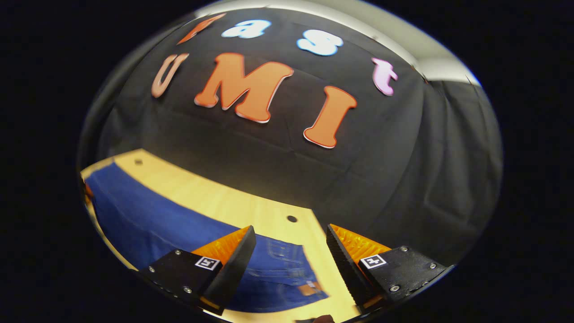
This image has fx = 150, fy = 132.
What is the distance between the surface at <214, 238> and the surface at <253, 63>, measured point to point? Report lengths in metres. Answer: About 0.663 m.
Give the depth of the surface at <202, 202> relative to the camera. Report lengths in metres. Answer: About 0.441 m.
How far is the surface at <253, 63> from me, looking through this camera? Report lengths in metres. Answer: About 0.393 m.
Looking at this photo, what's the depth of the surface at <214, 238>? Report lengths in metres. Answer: About 0.306 m.
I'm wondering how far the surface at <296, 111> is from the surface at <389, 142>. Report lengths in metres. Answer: About 0.467 m.
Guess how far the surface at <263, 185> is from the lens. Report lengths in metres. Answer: About 0.610 m.
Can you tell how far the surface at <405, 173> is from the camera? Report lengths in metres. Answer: About 0.572 m.
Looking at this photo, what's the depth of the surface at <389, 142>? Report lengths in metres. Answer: About 0.553 m.
